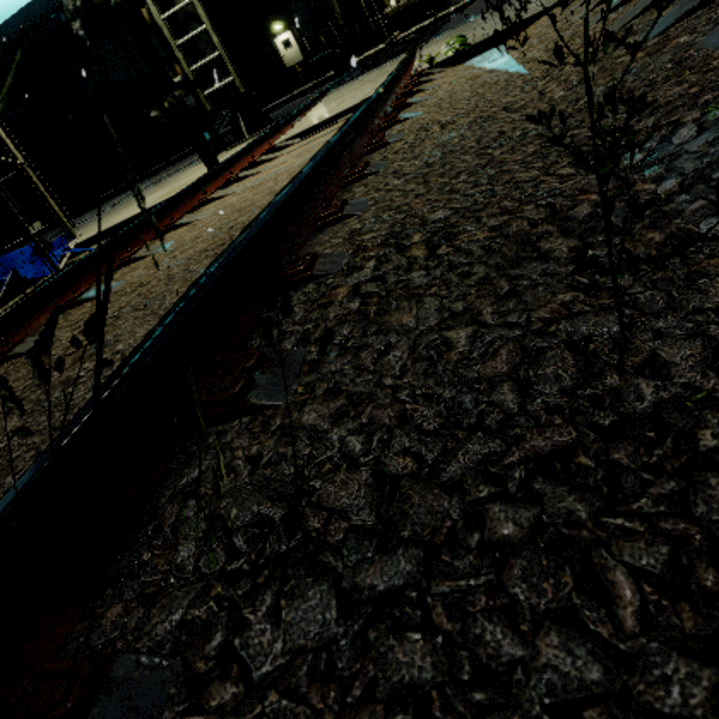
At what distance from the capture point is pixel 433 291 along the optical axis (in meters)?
1.39

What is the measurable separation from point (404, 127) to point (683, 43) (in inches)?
65.1

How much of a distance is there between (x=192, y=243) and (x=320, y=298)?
233cm

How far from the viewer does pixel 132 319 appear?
8.30 feet

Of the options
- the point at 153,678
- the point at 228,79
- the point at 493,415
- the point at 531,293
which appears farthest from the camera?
the point at 228,79

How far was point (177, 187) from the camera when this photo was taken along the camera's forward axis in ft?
28.7

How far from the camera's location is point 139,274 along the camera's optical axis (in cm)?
349

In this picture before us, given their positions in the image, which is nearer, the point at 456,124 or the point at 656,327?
the point at 656,327

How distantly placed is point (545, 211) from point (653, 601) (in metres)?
1.23

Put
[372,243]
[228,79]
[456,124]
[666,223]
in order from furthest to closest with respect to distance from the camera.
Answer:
[228,79] > [456,124] > [372,243] > [666,223]

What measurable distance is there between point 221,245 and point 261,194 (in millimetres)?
1283

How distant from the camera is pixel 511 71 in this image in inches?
174

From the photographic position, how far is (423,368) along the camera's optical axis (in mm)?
1125

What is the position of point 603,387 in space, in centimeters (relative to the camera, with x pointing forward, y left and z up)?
(93, -40, -4)

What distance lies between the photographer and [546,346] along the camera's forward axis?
1.07 m

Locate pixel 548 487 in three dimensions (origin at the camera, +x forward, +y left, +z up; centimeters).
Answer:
(80, -26, -18)

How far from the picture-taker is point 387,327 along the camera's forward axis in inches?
51.5

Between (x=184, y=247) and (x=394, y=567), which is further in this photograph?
(x=184, y=247)

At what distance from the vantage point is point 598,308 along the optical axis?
112cm

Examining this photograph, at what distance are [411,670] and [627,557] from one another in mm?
285

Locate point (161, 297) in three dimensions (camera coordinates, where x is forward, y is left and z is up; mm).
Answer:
(2642, 975, 315)

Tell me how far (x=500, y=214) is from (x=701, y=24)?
1.64m

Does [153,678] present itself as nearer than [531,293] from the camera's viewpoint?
Yes
